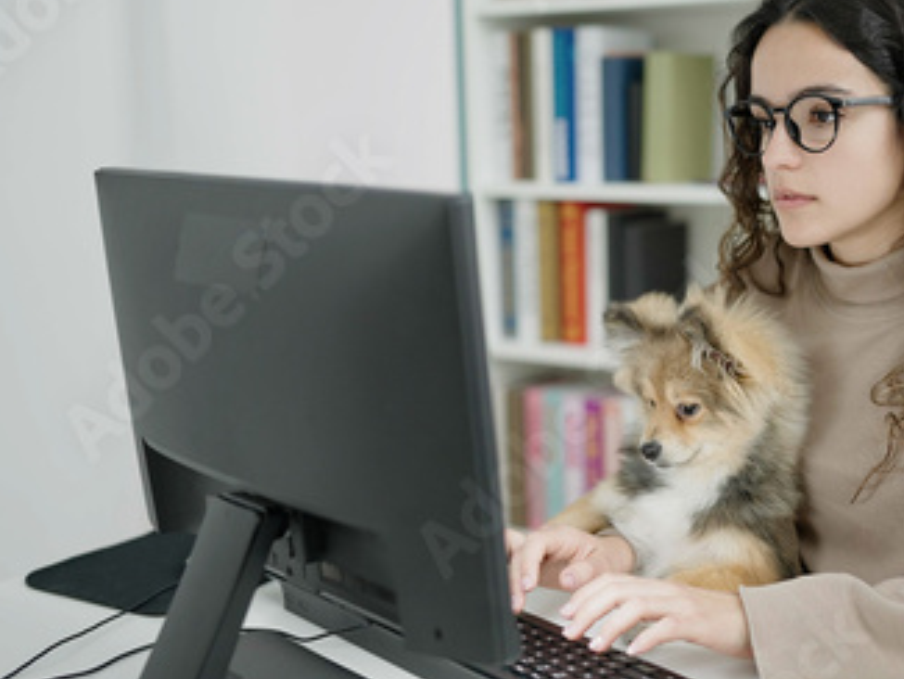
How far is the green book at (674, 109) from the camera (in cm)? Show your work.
Endpoints: (677, 52), (675, 183)
Actual size ≈ 27.7 cm
Size in pixels = √((677 - 675)² + (183 - 52)²) = 131 px
Focal length ≈ 1220 px
Depth = focal length × actual size / size in pixels = 1220 × 27.7 / 131 = 258.0 cm
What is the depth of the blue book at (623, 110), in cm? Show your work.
Endpoints: (623, 55), (623, 181)
Actual size ≈ 26.8 cm
Size in pixels = 181 - 55 = 126 px
Depth = focal length × actual size / size in pixels = 1220 × 26.8 / 126 = 259.5 cm
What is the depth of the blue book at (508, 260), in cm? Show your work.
Endpoints: (505, 200), (510, 337)
Actual size ≈ 31.2 cm
Size in pixels = √((510 - 505)² + (337 - 200)²) = 137 px
Depth = focal length × actual size / size in pixels = 1220 × 31.2 / 137 = 277.8 cm
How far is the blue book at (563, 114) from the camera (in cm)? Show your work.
Endpoints: (564, 26), (563, 181)
Actual size ≈ 33.8 cm
Size in pixels = √((564 - 563)² + (181 - 26)²) = 155 px
Depth = focal length × actual size / size in pixels = 1220 × 33.8 / 155 = 266.0 cm
